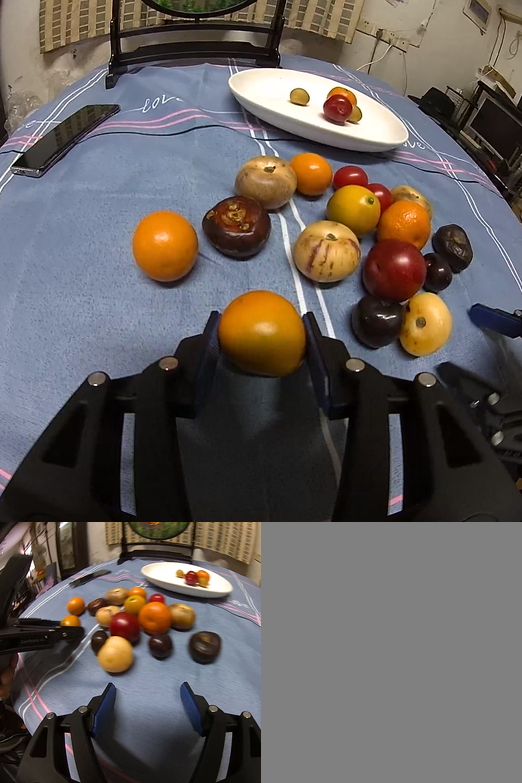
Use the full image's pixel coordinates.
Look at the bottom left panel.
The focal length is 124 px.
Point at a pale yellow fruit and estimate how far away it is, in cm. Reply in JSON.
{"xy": [115, 654], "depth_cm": 11.7}
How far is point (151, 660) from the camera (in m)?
0.145
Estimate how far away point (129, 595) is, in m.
0.212
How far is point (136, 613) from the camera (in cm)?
17.2
